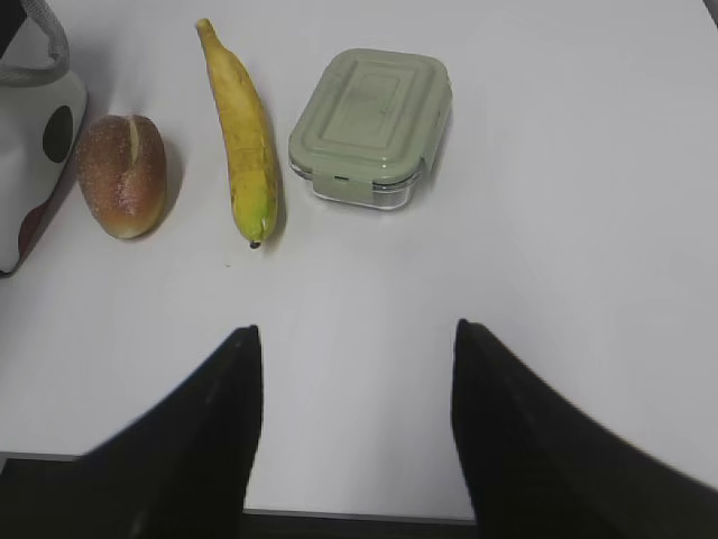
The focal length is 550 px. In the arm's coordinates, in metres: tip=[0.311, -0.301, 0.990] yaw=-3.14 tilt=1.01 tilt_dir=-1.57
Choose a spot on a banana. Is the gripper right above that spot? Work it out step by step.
Banana: at (252, 167)
Spot straight below the gripper: (349, 519)
Error right in the image: about -0.075 m
Error up in the image: about 0.246 m
Image right, in the arm's axes = (cos(yaw), sin(yaw)) = (cos(-3.14), sin(-3.14)) = (-1.000, -0.002)
Image up, in the arm's axes = (-sin(yaw), cos(yaw)) = (0.002, -1.000)
Move = error right * image right + error up * image up = -0.075 * (-1.000, -0.002) + 0.246 * (0.002, -1.000) = (0.075, -0.246) m
Goal = tip + move = (0.311, -0.301) + (0.075, -0.246) = (0.386, -0.547) m
Distance to move = sqrt(0.075^2 + (-0.246)^2) = 0.257 m
Lined up (within 0.02 m)? 0.257 >= 0.02, so no
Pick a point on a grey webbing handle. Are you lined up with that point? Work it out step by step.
Grey webbing handle: at (14, 75)
Spot straight below the gripper: (349, 519)
Error right in the image: about -0.233 m
Error up in the image: about 0.270 m
Image right, in the arm's axes = (cos(yaw), sin(yaw)) = (cos(-3.14), sin(-3.14)) = (-1.000, -0.002)
Image up, in the arm's axes = (-sin(yaw), cos(yaw)) = (0.002, -1.000)
Move = error right * image right + error up * image up = -0.233 * (-1.000, -0.002) + 0.270 * (0.002, -1.000) = (0.234, -0.270) m
Goal = tip + move = (0.311, -0.301) + (0.234, -0.270) = (0.545, -0.571) m
Distance to move = sqrt(0.234^2 + (-0.270)^2) = 0.357 m
Lined up (within 0.02 m)? 0.357 >= 0.02, so no
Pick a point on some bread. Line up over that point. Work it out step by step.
Bread: at (120, 148)
Spot straight below the gripper: (349, 519)
Error right in the image: about -0.173 m
Error up in the image: about 0.252 m
Image right, in the arm's axes = (cos(yaw), sin(yaw)) = (cos(-3.14), sin(-3.14)) = (-1.000, -0.002)
Image up, in the arm's axes = (-sin(yaw), cos(yaw)) = (0.002, -1.000)
Move = error right * image right + error up * image up = -0.173 * (-1.000, -0.002) + 0.252 * (0.002, -1.000) = (0.174, -0.252) m
Goal = tip + move = (0.311, -0.301) + (0.174, -0.252) = (0.485, -0.553) m
Distance to move = sqrt(0.174^2 + (-0.252)^2) = 0.306 m
Lined up to begin with (within 0.02 m)? 0.306 >= 0.02, so no
